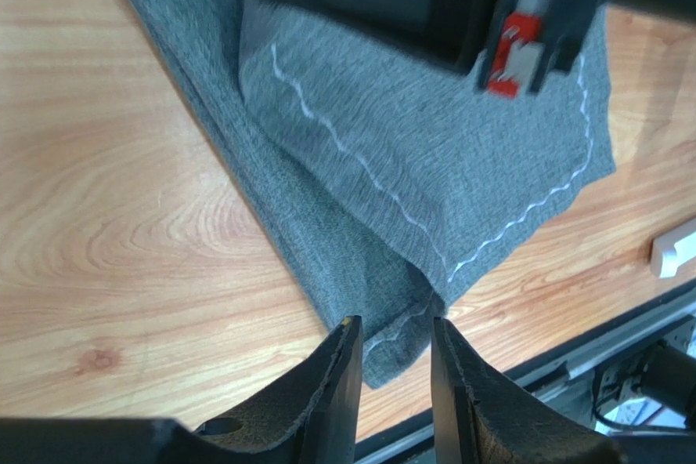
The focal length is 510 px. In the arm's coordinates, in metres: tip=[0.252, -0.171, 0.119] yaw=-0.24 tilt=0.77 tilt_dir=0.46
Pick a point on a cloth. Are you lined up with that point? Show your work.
Cloth: pixel (403, 172)
Going straight down, the gripper lands at: (251, 226)
Gap right in the image ≈ 0.083 m
Gap up in the image ≈ 0.015 m
Image right, in the arm's axes = (cos(yaw), sin(yaw)) = (cos(-0.24), sin(-0.24)) = (0.971, -0.238)
Image up, in the arm's axes = (-sin(yaw), cos(yaw)) = (0.238, 0.971)
Move = gap right × image right + gap up × image up = 0.083 × (0.971, -0.238) + 0.015 × (0.238, 0.971) = (0.084, -0.005) m
New position = tip + move = (0.252, -0.171) + (0.084, -0.005) = (0.336, -0.176) m
Length of the move = √(0.084² + (-0.005)²) = 0.084 m
Lined up (within 0.02 m)? 0.084 ≥ 0.02, so no
